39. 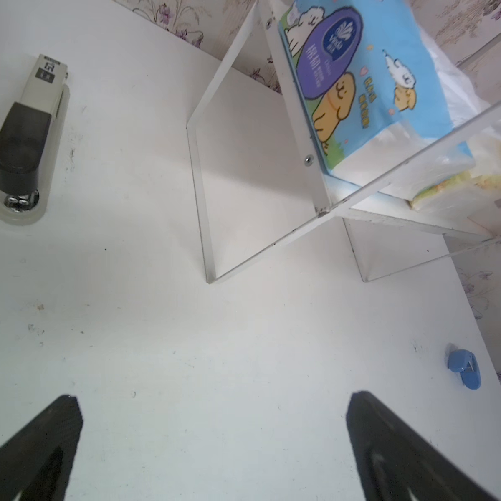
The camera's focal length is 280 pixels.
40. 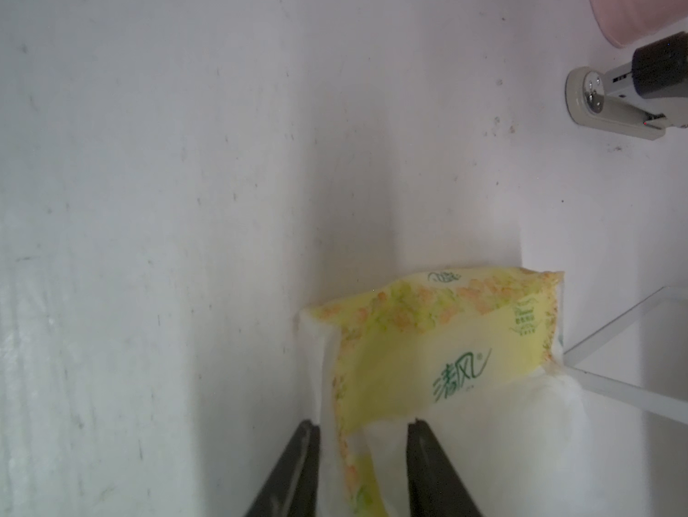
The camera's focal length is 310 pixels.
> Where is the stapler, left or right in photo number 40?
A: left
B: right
B: right
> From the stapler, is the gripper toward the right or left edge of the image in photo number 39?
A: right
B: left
A: right
